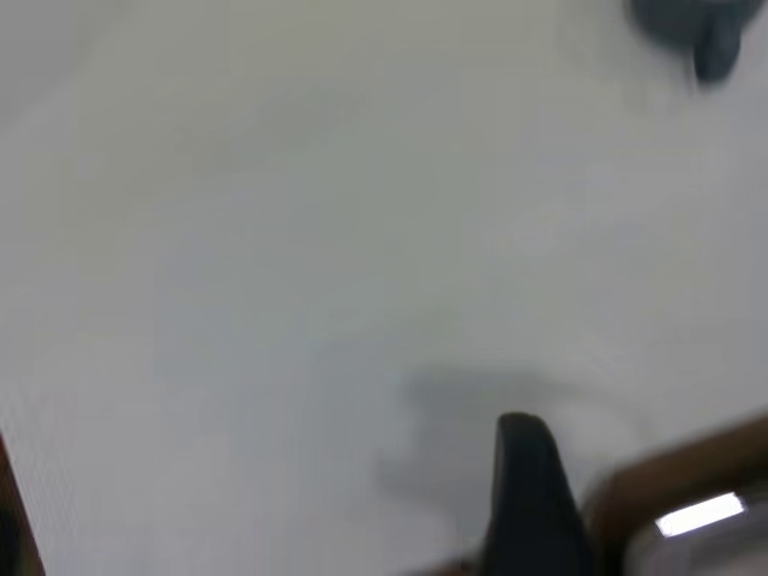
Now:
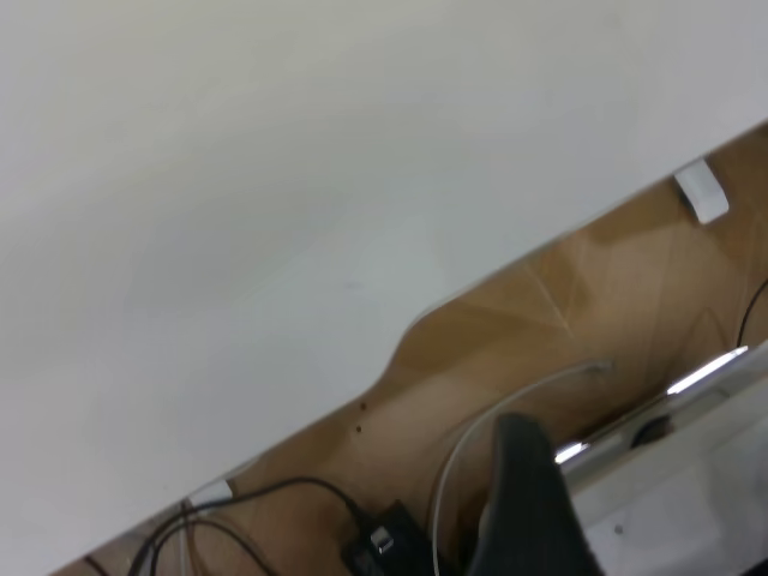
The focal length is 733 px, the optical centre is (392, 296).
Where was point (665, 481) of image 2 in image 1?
out of view
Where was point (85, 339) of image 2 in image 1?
[342, 453]
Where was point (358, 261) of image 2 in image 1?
[560, 419]
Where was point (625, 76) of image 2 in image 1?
out of view
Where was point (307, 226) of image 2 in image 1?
[520, 383]
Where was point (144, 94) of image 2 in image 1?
[399, 258]
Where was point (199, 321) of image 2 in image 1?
[428, 451]
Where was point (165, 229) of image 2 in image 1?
[406, 373]
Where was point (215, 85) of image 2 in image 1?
[455, 255]
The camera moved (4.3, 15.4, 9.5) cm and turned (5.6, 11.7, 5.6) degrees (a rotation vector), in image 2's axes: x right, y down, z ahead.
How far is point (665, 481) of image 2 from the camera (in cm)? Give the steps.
Same point in image 1: out of view, so can't triangulate
Estimated depth ≈ 65.2 cm
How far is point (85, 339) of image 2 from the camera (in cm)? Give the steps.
Same point in image 1: (342, 453)
Lens distortion: small
Without the rotation = (342, 453) rotated by (-5.6, -11.7, -5.6) degrees = (204, 549)
Parallax in y = 549 - 339 = 210 px
Pixels from centre = 549 - 296 = 253 px
Depth = (focal length * move down - pixels from centre * move ahead) / parallax = (733 * 15.4 - 253 * 9.5) / 210 = (11288.2 - 2403.5) / 210 = 8884.7 / 210 = 42.3 cm
